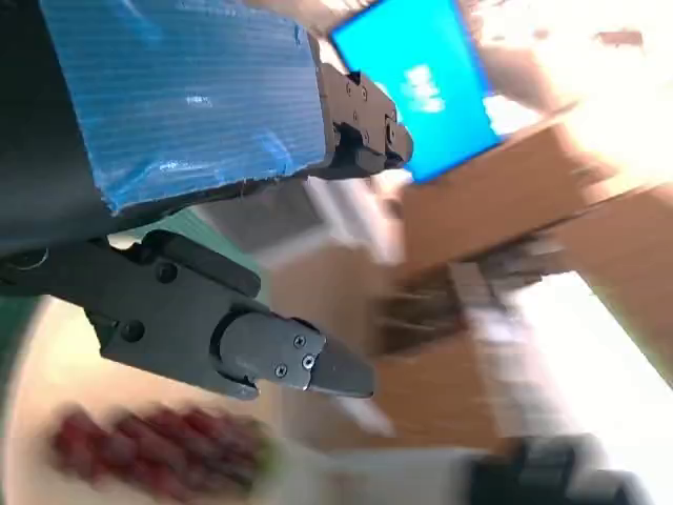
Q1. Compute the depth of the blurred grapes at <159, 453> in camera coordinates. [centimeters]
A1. approximately 28.7 cm

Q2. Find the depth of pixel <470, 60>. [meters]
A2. approximately 1.183 m

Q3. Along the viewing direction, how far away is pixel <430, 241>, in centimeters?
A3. approximately 355.8 cm

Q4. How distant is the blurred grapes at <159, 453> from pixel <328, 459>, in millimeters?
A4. approximately 843 mm

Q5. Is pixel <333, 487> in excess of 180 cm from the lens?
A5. no

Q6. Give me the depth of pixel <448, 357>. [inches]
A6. approximately 98.3 in

